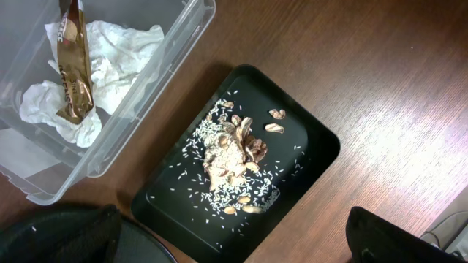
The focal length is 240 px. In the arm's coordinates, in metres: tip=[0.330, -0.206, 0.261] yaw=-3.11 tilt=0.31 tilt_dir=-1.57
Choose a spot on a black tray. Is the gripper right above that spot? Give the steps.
Black tray: pixel (163, 209)
Spot straight below the gripper: (231, 133)
Offset right in the image: about -0.108 m
Offset up in the image: about -0.125 m
Image right, in the arm's axes = (cos(yaw), sin(yaw)) = (cos(-3.11), sin(-3.11)) = (-1.000, -0.032)
Image up, in the arm's axes = (-sin(yaw), cos(yaw)) = (0.032, -1.000)
Move = offset right * image right + offset up * image up = -0.108 * (-1.000, -0.032) + (-0.125) * (0.032, -1.000) = (0.104, 0.128) m
Target = tip + move = (0.330, -0.206) + (0.104, 0.128) = (0.434, -0.078) m
Length of the move = sqrt(0.104^2 + 0.128^2) = 0.165 m
Lined up (within 0.02 m)? 0.165 >= 0.02, so no
